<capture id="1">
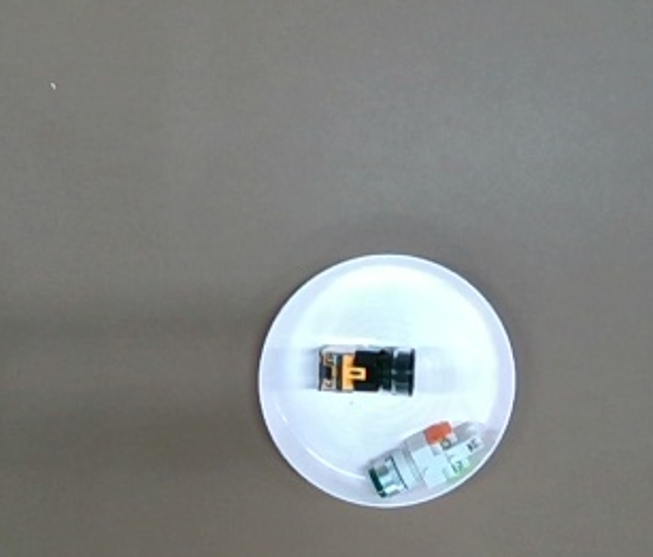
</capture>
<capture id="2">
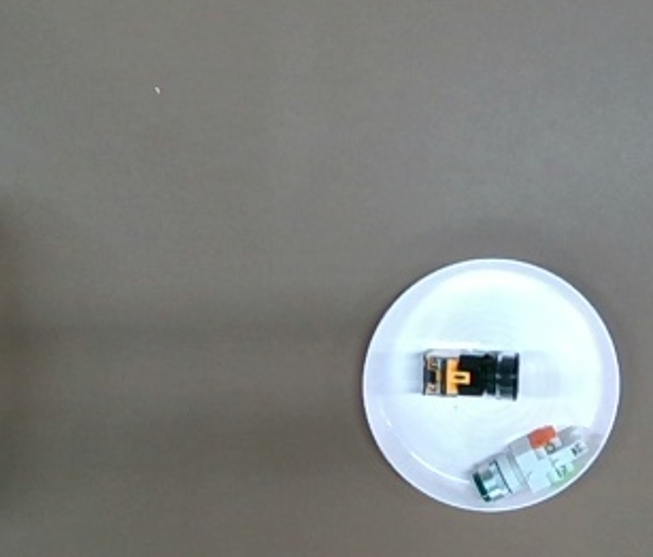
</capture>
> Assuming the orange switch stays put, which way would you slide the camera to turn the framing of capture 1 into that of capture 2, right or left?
left
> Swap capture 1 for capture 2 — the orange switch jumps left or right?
right
